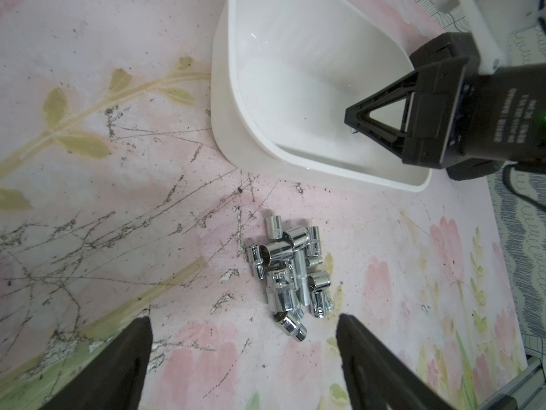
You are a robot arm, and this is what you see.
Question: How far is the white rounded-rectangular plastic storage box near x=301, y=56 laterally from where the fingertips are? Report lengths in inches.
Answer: Right 2.5 in

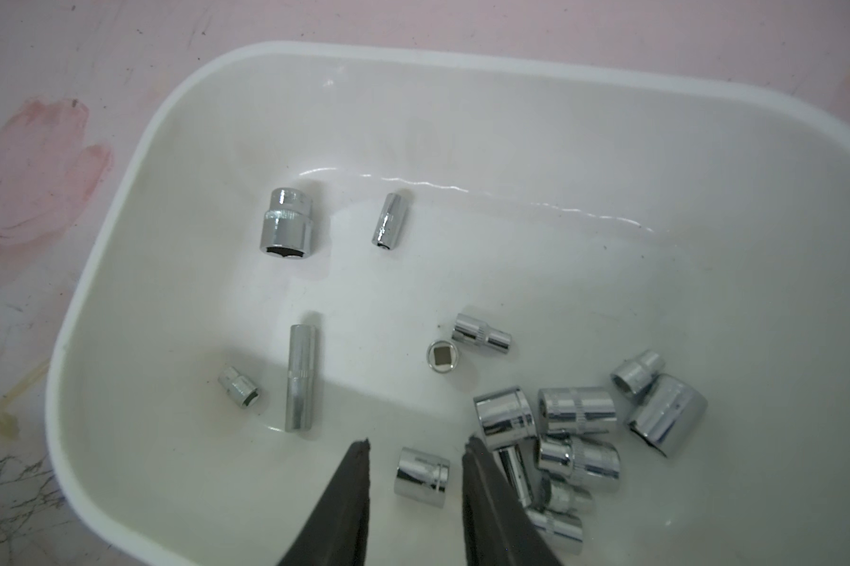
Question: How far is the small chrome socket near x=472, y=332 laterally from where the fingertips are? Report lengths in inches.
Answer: Right 1.1 in

